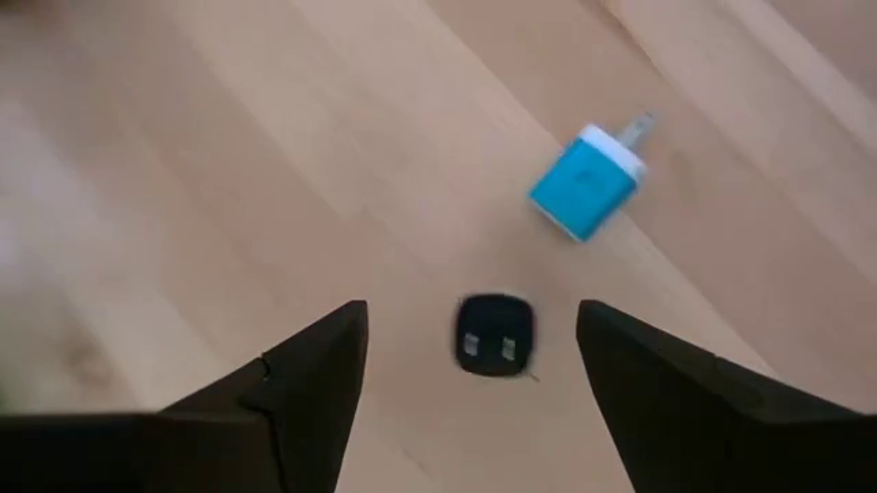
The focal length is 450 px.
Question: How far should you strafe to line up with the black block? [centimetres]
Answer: right: 0.9

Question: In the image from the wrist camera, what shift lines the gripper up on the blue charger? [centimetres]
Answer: right: 4.2, then up: 2.0

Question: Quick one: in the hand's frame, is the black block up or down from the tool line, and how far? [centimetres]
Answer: down: 2.7

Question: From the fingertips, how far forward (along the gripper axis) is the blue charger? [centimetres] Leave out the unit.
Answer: 6.0

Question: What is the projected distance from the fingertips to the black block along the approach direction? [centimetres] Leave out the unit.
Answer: 3.6

